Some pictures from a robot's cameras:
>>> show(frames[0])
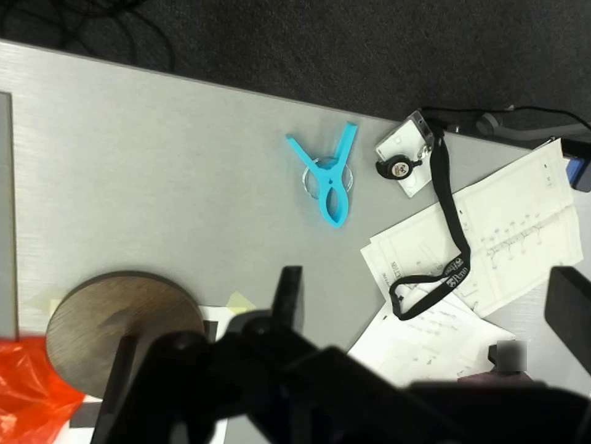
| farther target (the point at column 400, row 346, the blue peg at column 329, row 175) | The point at column 400, row 346 |
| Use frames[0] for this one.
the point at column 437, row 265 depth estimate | 60.5 cm |
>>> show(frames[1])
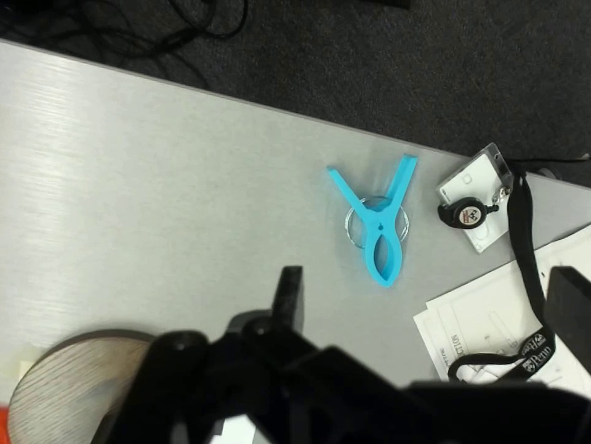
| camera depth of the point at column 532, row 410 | 8.5 cm |
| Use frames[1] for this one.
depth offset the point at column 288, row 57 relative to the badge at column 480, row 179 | 69.3 cm |
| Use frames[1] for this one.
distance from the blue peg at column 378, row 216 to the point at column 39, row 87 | 29.3 cm |
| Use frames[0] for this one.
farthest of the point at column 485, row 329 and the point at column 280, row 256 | The point at column 485, row 329 |
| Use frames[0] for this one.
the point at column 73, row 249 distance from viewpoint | 52.1 cm |
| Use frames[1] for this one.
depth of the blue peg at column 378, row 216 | 39.8 cm |
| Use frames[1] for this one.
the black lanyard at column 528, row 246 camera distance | 41.6 cm |
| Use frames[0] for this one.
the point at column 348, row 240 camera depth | 58.0 cm |
